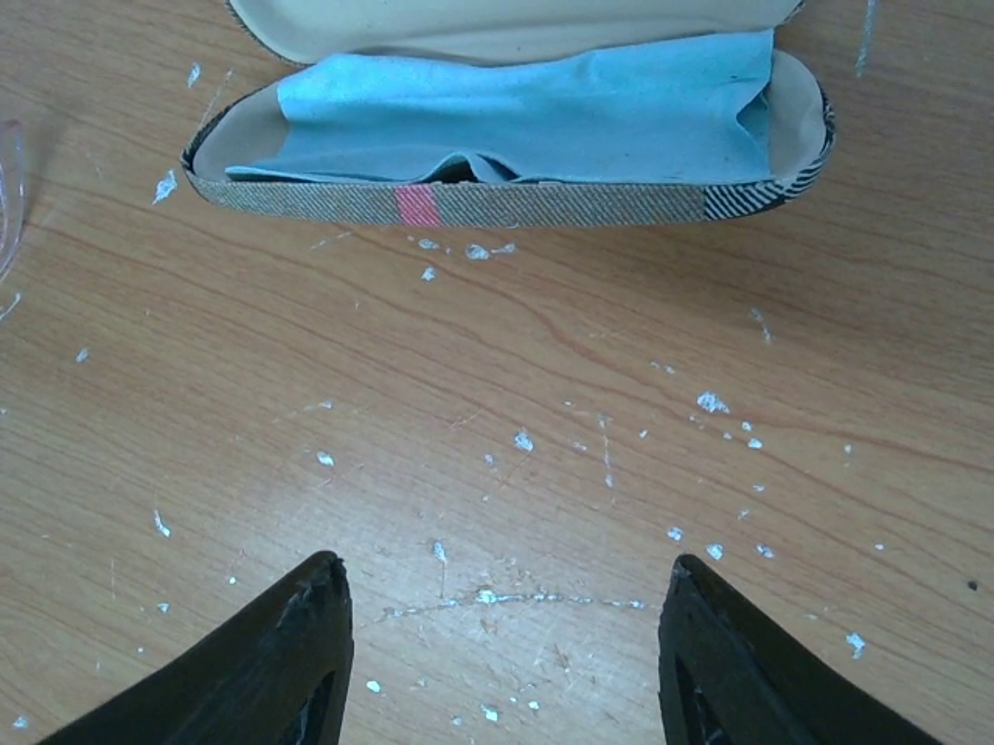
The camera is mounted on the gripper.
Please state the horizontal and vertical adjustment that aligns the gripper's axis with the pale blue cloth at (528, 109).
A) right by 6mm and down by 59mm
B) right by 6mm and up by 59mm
B
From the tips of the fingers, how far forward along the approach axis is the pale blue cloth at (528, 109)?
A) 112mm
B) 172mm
A
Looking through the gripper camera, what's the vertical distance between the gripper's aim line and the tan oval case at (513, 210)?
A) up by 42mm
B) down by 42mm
A
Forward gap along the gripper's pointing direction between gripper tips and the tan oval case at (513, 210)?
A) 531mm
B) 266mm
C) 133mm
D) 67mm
D
